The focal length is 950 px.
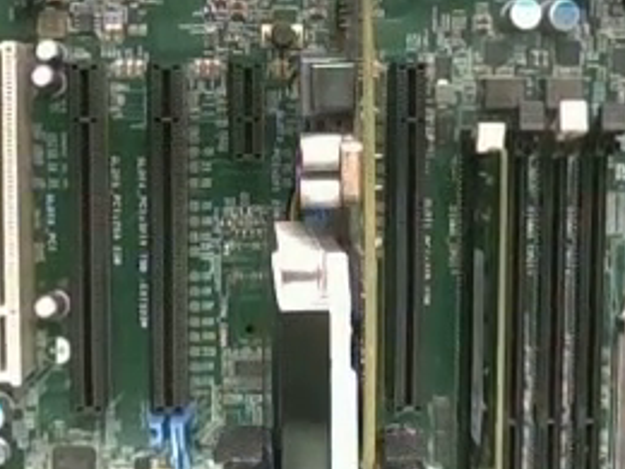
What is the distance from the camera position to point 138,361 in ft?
0.823

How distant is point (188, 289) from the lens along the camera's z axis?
0.816ft

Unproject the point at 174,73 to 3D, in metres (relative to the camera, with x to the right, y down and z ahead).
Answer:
(-0.035, -0.040, 0.235)

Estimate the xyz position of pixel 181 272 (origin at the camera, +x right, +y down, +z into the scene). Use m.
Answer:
(-0.034, 0.010, 0.246)

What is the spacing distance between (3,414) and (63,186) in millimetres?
61

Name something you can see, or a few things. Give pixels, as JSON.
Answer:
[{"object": "gpu", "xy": [316, 345]}]

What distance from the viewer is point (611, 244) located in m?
0.253

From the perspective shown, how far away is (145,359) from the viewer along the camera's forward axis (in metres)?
0.251

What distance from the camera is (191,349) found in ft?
0.823

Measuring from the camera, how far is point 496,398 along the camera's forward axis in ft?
0.816

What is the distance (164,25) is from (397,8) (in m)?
0.060

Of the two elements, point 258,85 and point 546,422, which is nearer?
point 258,85

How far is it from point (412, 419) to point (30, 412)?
0.331 ft

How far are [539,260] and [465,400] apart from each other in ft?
0.136

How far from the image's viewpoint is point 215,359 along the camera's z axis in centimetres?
25.2

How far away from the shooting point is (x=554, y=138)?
23.7cm
